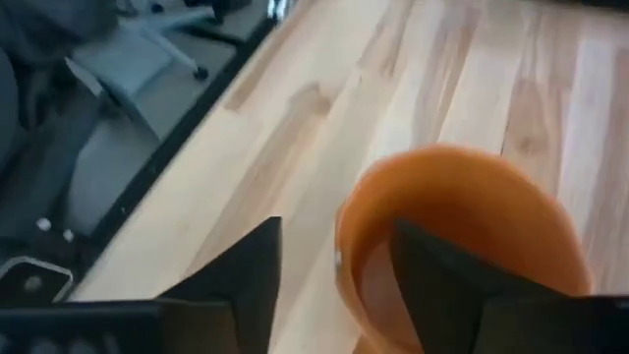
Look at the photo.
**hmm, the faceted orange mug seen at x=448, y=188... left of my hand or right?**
Right

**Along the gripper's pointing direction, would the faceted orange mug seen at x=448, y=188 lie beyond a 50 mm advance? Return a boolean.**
False

